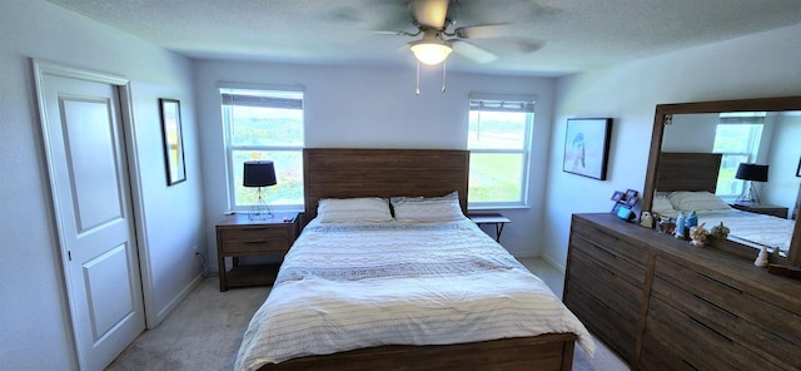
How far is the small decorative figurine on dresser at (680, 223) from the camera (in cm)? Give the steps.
Edge pixels: (680, 211), (680, 239)
True size ~ 19.3 cm
Apparent size = 239 - 211 = 28 px
Focal length ~ 330 px
Distance from the camera = focal length * true size / apparent size = 330 * 19.3 / 28 = 227.5 cm
